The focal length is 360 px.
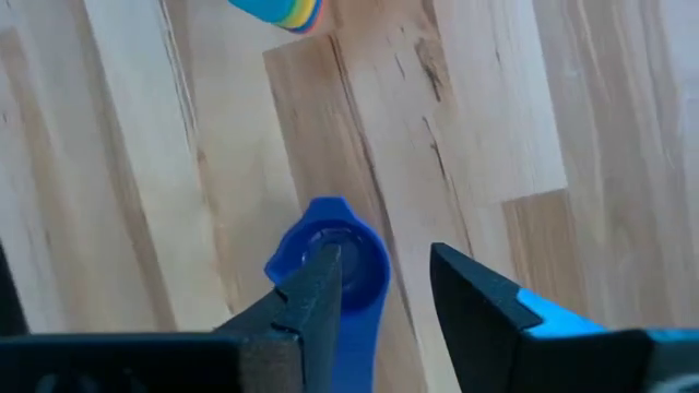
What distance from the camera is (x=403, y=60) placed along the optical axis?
0.174 m

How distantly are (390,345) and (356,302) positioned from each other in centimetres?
4.0

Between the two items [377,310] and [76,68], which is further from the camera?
[76,68]

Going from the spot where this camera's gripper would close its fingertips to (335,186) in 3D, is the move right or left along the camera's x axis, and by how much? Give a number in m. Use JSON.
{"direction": "left", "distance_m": 0.021}

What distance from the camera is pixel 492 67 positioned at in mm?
170

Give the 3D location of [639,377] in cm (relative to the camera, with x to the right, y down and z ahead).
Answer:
(3.0, 1.9, 3.8)

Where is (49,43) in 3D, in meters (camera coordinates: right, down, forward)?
(-0.170, -0.086, 0.193)

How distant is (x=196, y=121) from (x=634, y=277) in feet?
0.779

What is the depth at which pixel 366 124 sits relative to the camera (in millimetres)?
179

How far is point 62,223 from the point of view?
0.204 metres

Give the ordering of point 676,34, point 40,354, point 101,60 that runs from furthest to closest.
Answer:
point 101,60 > point 676,34 > point 40,354

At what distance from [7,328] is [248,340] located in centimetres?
27.9

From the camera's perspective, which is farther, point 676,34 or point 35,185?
point 35,185

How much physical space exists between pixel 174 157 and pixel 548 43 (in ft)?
0.653

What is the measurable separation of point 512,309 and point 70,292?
0.814 ft

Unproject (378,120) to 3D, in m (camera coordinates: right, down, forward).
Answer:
(0.011, -0.039, 0.178)

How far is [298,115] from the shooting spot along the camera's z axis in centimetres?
18.2

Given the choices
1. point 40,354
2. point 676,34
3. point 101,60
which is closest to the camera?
point 40,354

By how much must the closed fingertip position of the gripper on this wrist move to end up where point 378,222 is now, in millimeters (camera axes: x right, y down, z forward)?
(1, -6, 75)

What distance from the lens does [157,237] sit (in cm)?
19.8

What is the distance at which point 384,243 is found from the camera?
0.185 meters

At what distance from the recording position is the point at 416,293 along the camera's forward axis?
185 millimetres

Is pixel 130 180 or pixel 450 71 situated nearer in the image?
pixel 450 71

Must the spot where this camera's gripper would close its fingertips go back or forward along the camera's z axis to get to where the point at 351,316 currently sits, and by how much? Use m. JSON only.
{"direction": "forward", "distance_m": 0.058}

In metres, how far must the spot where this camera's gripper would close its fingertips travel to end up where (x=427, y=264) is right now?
0.080

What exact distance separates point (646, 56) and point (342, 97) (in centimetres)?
14.3

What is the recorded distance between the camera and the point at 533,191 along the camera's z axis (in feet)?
0.570
